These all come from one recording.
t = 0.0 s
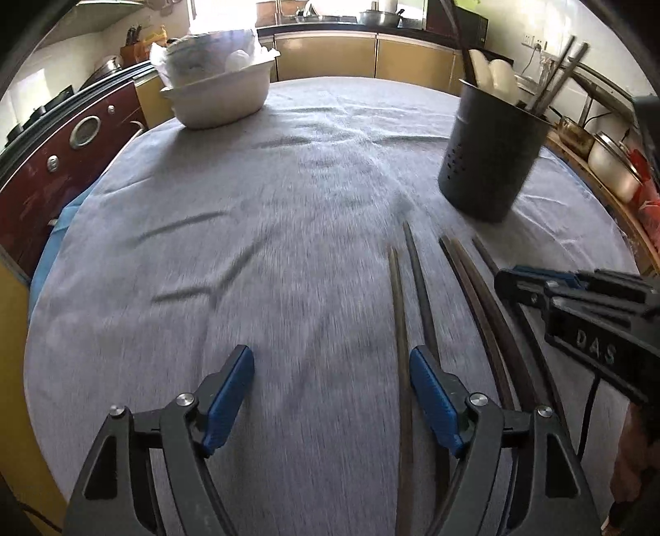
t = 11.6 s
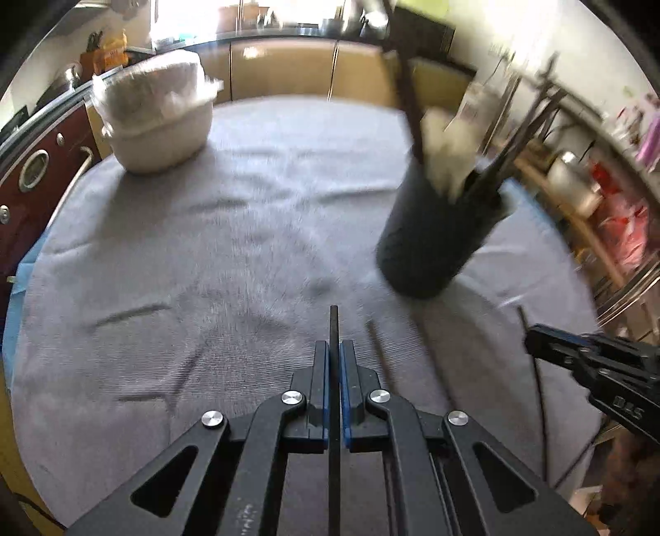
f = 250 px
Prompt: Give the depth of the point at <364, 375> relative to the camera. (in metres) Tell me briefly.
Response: Depth: 0.097 m.

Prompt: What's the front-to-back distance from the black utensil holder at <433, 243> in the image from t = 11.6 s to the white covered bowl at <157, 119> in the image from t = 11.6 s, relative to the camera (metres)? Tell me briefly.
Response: It's 0.041 m deeper.

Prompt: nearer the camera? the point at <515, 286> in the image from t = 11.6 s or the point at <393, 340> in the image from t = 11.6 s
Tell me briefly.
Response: The point at <393, 340> in the image from t = 11.6 s is nearer.

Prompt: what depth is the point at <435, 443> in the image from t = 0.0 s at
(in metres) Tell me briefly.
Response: Maybe 0.097 m.

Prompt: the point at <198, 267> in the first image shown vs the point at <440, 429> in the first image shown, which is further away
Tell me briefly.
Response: My answer is the point at <198, 267> in the first image shown.

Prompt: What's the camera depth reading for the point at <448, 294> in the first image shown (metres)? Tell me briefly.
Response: Roughly 0.142 m.

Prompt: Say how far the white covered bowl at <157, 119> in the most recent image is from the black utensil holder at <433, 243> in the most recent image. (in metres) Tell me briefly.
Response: I'd say 0.316 m.

